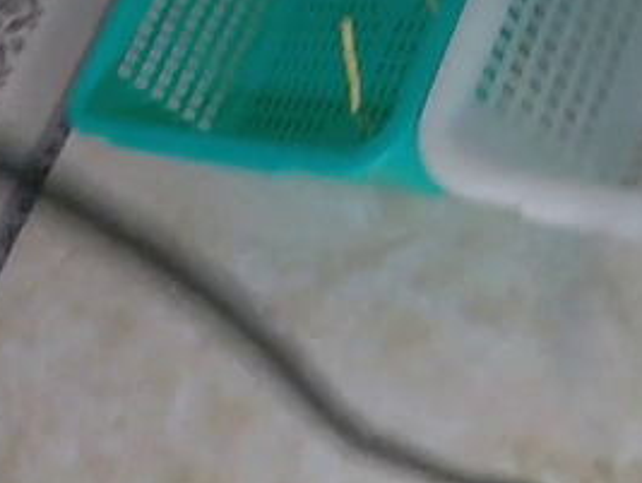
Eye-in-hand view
Question: Estimate the real-world distance between the spot at [18, 476] and the spot at [477, 142].
(A) 39.9 cm
(B) 11.6 cm
(C) 21.5 cm
Answer: (A)

Question: Along the viewing direction, how far away is the spot at [299, 325]?
(A) 116.8 cm
(B) 54.5 cm
Answer: (B)

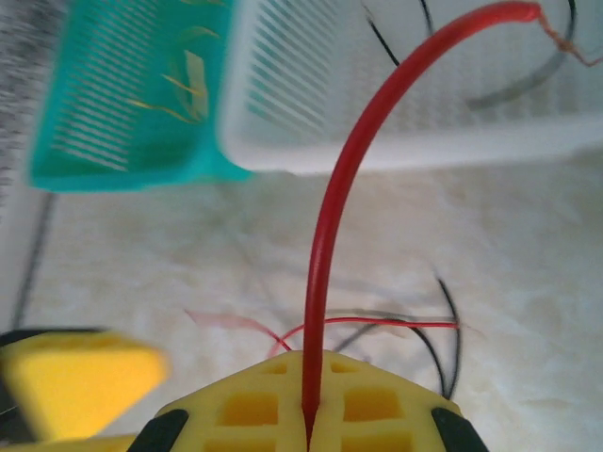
Question: Estimate the real-world distance between the spot at [168, 299] and the spot at [357, 100].
(A) 27.8 cm
(B) 50.1 cm
(C) 15.4 cm
(D) 8.5 cm
Answer: (A)

Question: Along the viewing direction, how far away is the spot at [168, 299]?
(A) 81.4 cm
(B) 19.1 cm
(C) 9.2 cm
(D) 39.4 cm
Answer: (D)

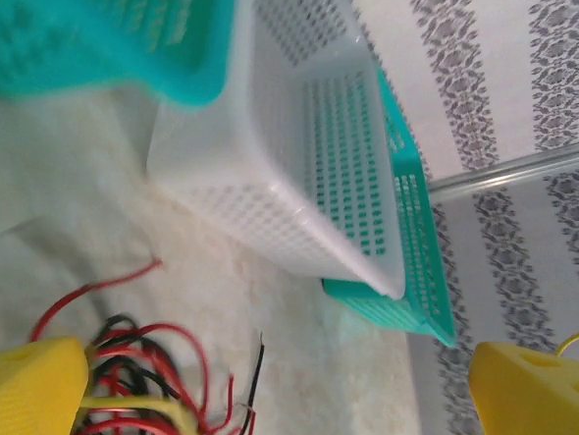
Question: Estimate the real-world distance between the spot at [247, 71] and the spot at [494, 270].
(A) 75.8 cm
(B) 132.2 cm
Answer: (A)

Question: Along the viewing direction, how far away is the spot at [494, 270]?
(A) 125.0 cm
(B) 78.2 cm
Answer: (B)

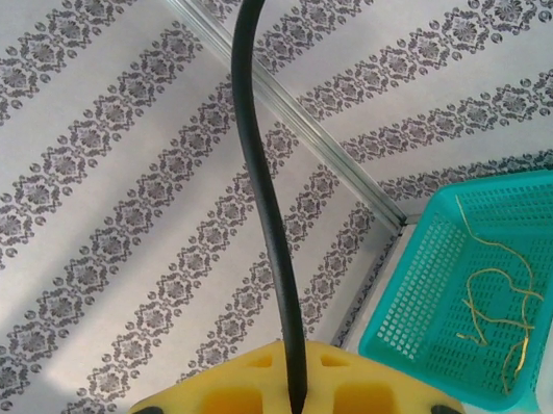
Question: Estimate the real-world distance between the spot at [379, 54] and the spot at [507, 13].
(A) 12.5 cm
(B) 19.5 cm
(C) 30.5 cm
(D) 47.8 cm
Answer: (B)

Question: Along the viewing direction, how far away is the spot at [225, 156]?
(A) 79.5 cm
(B) 39.5 cm
(C) 19.6 cm
(D) 160.2 cm
Answer: (A)

